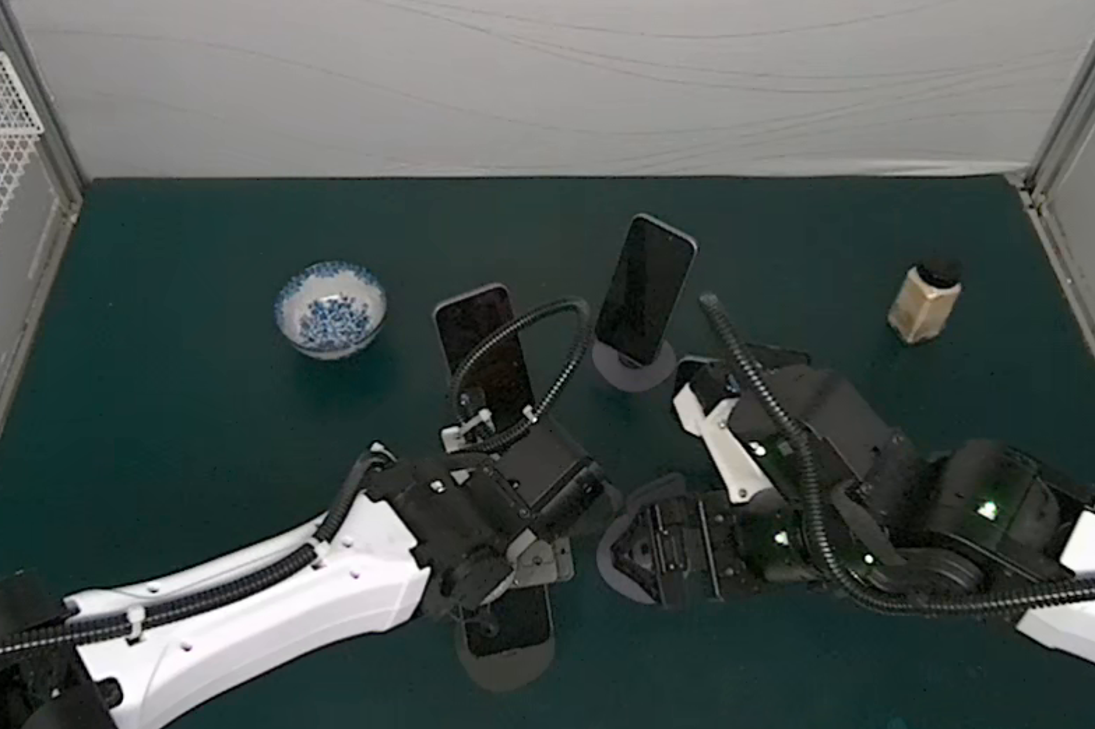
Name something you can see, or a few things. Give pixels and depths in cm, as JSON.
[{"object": "phone on right back stand", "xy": [650, 270], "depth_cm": 110.1}]
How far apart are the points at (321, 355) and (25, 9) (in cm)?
48.6
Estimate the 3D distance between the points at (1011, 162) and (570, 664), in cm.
84.0
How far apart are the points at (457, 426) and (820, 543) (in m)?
0.29
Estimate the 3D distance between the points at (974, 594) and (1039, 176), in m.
0.93
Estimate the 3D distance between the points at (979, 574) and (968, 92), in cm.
83.9
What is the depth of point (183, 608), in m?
0.46
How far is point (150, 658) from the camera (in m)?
0.45
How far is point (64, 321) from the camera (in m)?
1.14
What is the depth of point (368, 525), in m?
0.56
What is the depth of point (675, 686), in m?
0.87
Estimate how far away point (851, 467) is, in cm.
53.1
